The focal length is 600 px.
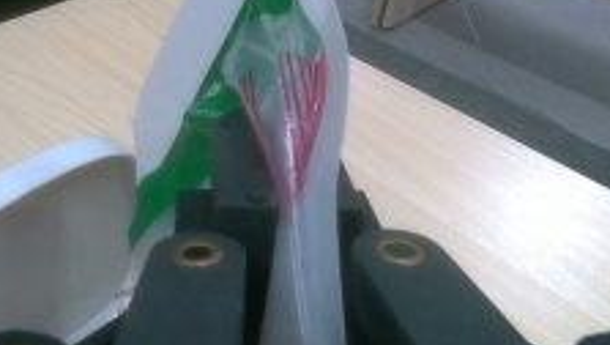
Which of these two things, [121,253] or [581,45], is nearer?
[121,253]

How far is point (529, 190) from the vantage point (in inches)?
17.65

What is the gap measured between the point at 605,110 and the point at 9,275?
1896 millimetres

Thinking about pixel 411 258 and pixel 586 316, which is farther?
pixel 586 316

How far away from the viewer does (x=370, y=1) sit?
2.057 meters

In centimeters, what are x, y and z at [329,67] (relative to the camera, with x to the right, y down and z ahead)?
(0.4, -1.6, 9.2)

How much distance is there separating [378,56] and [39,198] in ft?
5.760

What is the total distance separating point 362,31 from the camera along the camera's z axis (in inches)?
75.88

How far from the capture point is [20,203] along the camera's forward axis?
0.133 metres

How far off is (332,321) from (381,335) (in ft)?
0.037

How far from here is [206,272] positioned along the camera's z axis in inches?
2.66

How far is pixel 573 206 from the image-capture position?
17.49 inches

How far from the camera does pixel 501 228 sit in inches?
16.36

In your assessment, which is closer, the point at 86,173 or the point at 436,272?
the point at 436,272

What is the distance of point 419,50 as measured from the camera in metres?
1.883

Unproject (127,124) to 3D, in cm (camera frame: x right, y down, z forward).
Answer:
(-13.1, -3.5, 42.5)

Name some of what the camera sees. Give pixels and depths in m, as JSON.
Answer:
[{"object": "lid", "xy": [25, 250], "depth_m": 0.146}]

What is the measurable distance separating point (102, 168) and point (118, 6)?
441mm
